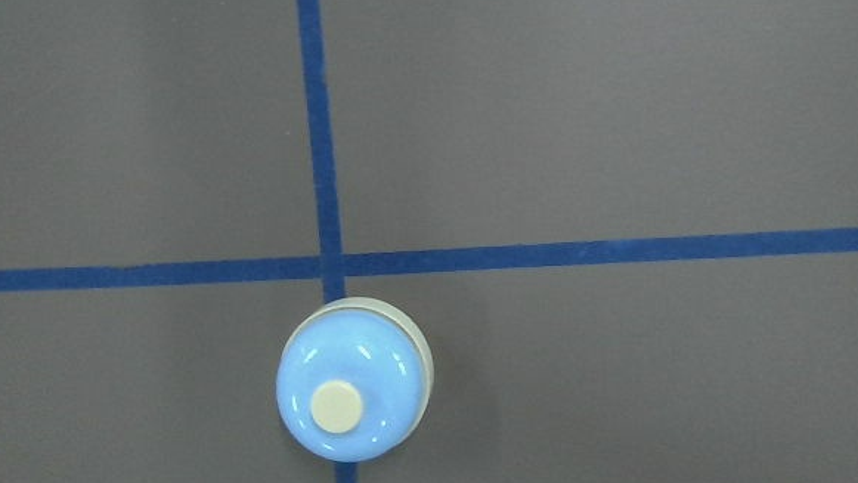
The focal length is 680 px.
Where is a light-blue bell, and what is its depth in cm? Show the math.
Position in the image: (355, 372)
Edge pixels: (296, 438), (413, 321)
Size in the image = sqrt((413 - 296)^2 + (438 - 321)^2) = 165 px
Actual size: about 6.4 cm
Distance from the camera = focal length * actual size / size in the image = 680 * 6.4 / 165 = 26.4 cm
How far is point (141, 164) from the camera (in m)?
0.308
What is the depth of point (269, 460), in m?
0.304
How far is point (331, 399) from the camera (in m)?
0.256
